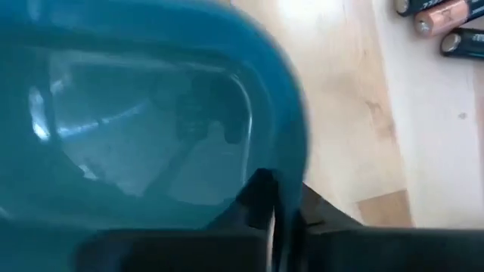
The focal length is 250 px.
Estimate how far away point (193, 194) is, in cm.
15.6
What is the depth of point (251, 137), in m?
0.145
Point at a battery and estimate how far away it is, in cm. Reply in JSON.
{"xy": [463, 42], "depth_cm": 12.2}
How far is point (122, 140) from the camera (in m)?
0.145
